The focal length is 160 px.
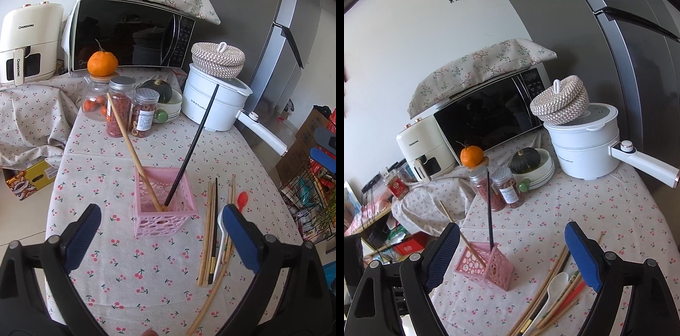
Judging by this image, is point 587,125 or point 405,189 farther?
point 405,189

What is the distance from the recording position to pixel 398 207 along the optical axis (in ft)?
2.20

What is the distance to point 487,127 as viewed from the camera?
615 millimetres

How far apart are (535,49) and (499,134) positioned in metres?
0.38

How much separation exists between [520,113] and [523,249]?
49.5 cm

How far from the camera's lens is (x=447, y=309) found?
24.5 centimetres

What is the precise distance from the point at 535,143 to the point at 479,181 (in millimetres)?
368

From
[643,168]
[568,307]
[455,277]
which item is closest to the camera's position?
[568,307]

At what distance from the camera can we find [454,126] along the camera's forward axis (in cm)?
57.6

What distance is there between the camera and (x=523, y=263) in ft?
1.02

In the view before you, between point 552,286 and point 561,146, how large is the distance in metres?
0.35

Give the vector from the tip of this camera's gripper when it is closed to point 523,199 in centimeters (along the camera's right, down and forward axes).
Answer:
(3.2, 5.2, 36.6)

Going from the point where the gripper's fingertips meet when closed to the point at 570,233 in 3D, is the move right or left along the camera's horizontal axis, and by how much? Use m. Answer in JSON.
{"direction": "right", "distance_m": 0.041}

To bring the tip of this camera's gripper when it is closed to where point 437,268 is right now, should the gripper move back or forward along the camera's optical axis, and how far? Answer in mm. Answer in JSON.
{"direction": "back", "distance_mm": 55}

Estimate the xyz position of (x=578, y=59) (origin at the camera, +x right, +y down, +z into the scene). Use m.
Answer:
(0.268, -0.456, 0.504)

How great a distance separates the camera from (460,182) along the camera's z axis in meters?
0.67

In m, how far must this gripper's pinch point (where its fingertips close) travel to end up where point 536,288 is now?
0.23

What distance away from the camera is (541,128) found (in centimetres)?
70.9

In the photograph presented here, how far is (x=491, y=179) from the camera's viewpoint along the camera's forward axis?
1.498 feet

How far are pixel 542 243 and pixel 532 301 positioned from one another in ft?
0.47

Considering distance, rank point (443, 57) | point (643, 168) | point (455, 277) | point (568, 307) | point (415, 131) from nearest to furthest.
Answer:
point (568, 307)
point (643, 168)
point (455, 277)
point (415, 131)
point (443, 57)

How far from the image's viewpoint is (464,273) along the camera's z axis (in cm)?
23.2

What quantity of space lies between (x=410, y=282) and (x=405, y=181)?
2.861 feet

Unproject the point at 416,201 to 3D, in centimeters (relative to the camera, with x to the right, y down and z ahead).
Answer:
(-47.6, 15.4, 67.3)

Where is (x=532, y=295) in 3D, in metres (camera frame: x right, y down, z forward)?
(0.040, 0.248, 0.237)

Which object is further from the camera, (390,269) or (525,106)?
(525,106)

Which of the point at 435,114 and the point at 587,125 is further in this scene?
the point at 435,114
